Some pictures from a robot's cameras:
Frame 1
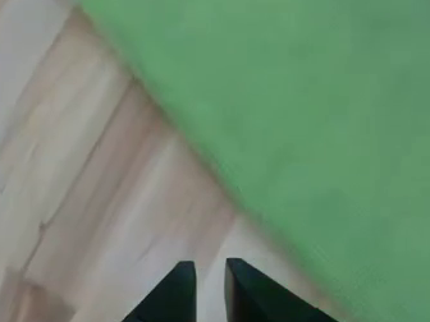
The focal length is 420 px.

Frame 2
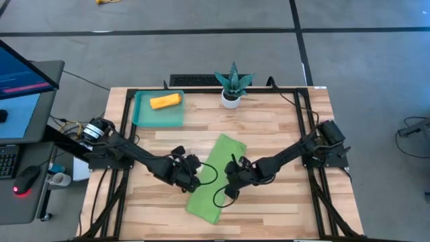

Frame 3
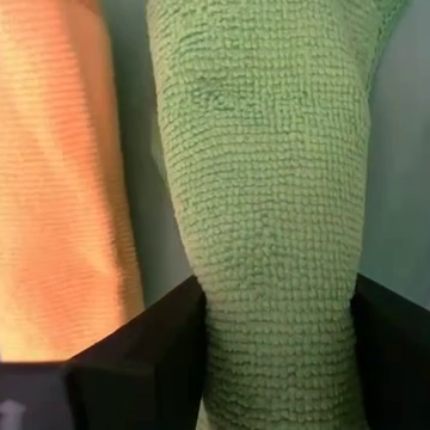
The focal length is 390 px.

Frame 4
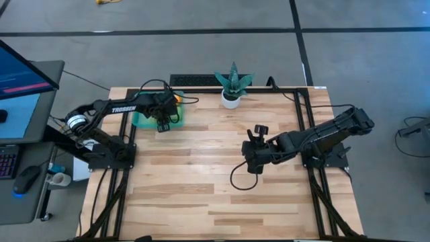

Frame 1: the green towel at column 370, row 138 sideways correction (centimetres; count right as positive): +8.0
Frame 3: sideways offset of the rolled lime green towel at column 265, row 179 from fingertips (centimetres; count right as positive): -0.3
